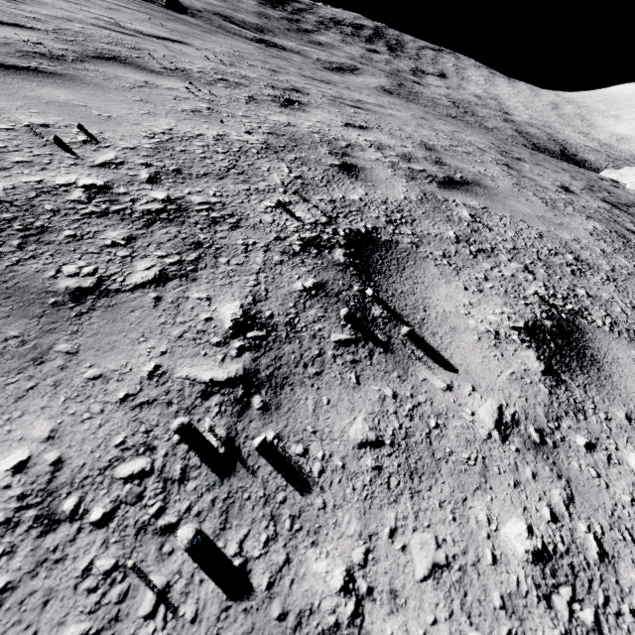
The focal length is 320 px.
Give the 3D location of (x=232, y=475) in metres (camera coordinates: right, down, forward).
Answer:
(-0.20, 0.37, 0.75)

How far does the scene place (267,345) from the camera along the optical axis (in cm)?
106

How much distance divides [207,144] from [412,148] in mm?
3138

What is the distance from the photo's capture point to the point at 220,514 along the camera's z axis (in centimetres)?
69

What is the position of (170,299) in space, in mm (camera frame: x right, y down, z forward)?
(-509, -63, 1098)

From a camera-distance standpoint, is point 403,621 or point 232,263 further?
point 232,263

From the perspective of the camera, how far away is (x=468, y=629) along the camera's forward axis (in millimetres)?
648

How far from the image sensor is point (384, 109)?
761 centimetres

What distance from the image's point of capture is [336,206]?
204 centimetres

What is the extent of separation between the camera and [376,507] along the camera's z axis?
778 mm

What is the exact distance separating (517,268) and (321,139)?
2.31 m

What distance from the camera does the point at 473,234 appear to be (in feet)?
7.69

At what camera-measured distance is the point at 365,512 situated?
764 mm

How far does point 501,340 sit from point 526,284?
738 mm

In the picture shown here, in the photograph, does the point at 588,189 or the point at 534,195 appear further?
the point at 588,189

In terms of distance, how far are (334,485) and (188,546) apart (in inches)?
13.8

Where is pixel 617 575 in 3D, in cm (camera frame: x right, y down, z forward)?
(75, 65, 80)

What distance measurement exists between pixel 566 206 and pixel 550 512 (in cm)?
471

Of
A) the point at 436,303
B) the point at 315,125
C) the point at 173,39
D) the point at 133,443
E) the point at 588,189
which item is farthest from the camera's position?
the point at 588,189

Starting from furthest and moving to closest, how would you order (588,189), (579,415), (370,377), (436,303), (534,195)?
(588,189)
(534,195)
(436,303)
(579,415)
(370,377)

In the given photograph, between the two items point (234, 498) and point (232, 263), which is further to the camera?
point (232, 263)

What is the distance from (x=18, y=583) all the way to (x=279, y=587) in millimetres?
450

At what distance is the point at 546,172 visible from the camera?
7176 millimetres
